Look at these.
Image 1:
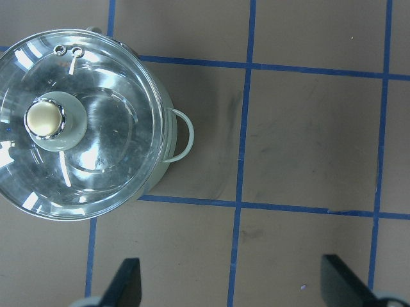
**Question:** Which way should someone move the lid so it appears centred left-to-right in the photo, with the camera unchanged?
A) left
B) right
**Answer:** B

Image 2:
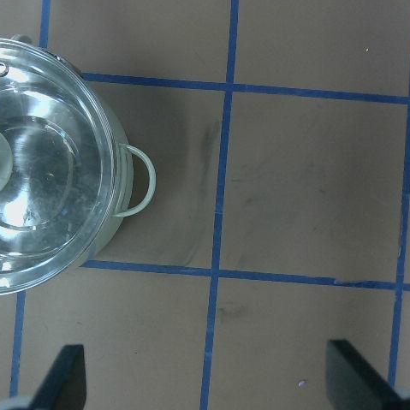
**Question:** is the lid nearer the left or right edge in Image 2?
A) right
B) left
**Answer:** B

